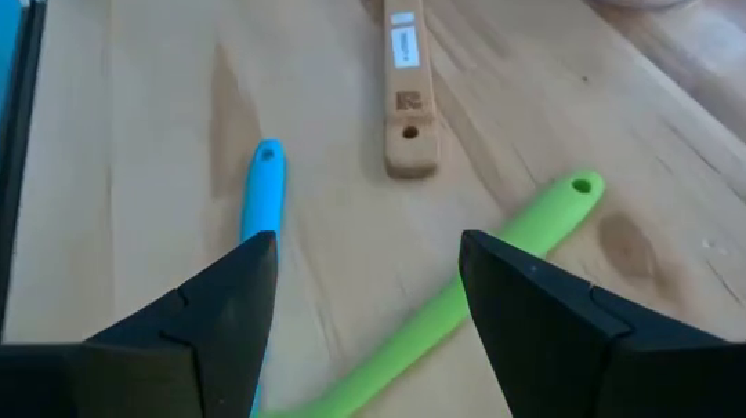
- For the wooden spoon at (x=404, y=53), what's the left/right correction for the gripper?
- Right by 2.6cm.
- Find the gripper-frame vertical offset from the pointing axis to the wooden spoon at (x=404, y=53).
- Up by 3.1cm.
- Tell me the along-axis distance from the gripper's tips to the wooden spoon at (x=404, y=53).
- Roughly 14.0cm.
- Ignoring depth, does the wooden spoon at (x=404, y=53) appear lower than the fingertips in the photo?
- No.
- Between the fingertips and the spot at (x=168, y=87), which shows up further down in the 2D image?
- The fingertips.
